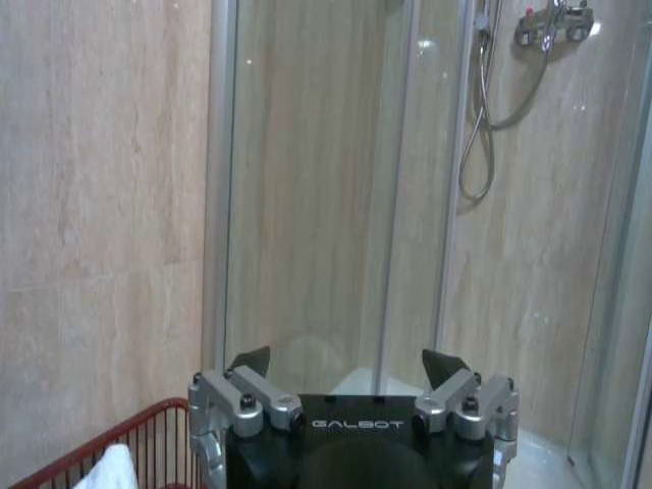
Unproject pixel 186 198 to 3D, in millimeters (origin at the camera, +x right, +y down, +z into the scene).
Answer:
(-200, -55, 475)

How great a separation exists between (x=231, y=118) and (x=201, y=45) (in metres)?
0.084

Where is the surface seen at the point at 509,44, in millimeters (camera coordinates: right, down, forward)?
(464, -394, 848)

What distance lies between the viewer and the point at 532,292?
32.26 inches

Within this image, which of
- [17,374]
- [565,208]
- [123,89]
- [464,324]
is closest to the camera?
[17,374]

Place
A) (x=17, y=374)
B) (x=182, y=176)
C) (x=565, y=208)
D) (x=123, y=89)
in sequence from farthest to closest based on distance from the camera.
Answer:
(x=565, y=208) > (x=182, y=176) > (x=123, y=89) > (x=17, y=374)

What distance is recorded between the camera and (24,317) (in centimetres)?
34.5

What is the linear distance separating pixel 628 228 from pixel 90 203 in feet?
3.241

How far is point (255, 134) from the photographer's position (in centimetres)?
52.3

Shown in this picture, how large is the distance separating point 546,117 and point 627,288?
33.7cm

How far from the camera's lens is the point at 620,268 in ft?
2.410

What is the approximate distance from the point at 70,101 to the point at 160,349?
25.5 cm

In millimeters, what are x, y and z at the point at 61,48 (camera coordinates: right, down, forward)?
(-272, -155, 343)

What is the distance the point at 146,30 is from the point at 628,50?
3.172ft

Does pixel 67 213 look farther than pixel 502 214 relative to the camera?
No

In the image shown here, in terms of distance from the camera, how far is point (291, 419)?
11.8cm

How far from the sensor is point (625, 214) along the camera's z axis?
2.404ft

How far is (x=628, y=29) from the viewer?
749 millimetres

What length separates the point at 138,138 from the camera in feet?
1.358

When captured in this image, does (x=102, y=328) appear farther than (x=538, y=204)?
No

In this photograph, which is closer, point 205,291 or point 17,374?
point 17,374

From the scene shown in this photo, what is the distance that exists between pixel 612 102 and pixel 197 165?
896 millimetres

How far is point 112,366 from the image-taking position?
42.1 centimetres
